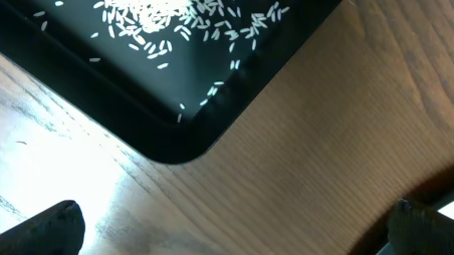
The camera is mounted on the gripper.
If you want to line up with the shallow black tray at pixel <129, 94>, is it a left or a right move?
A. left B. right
A.

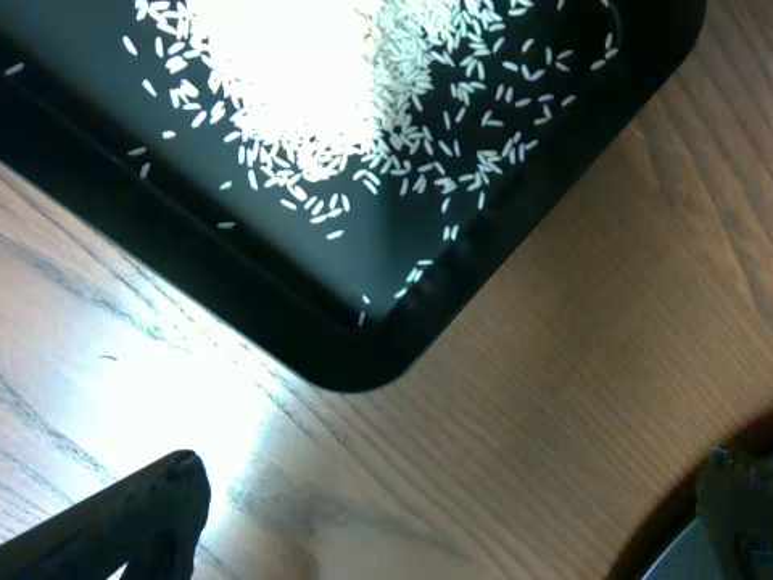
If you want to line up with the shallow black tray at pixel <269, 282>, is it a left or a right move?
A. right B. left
B.

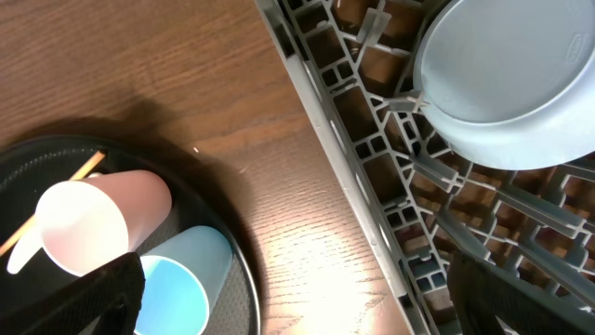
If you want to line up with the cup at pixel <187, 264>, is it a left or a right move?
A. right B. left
B.

